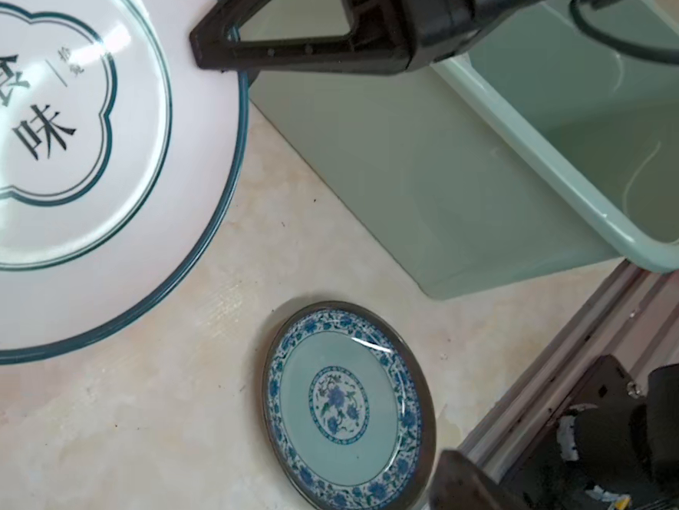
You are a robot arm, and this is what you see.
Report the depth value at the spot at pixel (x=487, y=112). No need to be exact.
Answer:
358mm
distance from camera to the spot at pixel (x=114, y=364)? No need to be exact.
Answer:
356mm
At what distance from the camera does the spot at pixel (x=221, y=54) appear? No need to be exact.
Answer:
197mm
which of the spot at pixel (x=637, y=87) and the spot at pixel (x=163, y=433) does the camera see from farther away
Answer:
The spot at pixel (x=637, y=87)
